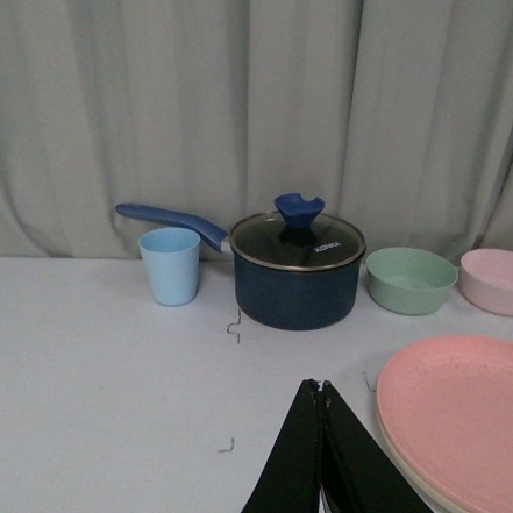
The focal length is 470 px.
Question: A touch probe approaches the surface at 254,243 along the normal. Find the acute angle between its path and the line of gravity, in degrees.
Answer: 2 degrees

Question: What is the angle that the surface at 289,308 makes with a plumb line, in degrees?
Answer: 6 degrees

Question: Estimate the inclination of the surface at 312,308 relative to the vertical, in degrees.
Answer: 6 degrees

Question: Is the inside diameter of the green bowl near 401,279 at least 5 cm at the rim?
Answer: Yes

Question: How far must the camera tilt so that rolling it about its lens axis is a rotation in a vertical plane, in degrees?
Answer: 27 degrees

